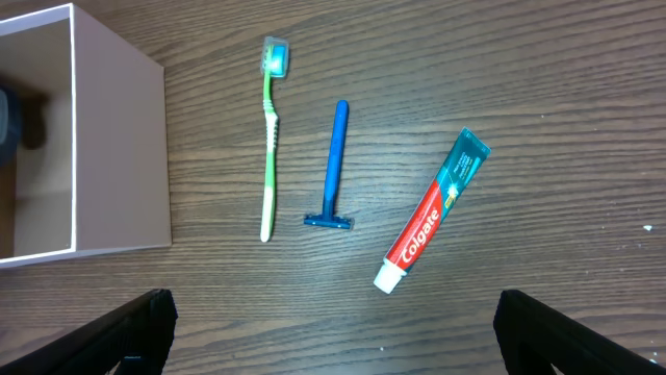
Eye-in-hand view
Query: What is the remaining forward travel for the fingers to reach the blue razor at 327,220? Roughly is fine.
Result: around 180 millimeters
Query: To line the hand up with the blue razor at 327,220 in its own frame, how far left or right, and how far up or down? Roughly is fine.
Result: 3 millimeters left; 76 millimeters down
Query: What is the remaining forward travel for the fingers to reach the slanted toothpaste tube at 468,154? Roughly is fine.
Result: around 189 millimeters
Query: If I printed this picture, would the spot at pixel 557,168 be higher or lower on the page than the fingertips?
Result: higher
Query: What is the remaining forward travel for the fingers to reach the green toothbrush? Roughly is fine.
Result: around 264 millimeters
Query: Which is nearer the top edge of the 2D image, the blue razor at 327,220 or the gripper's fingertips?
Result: the blue razor at 327,220
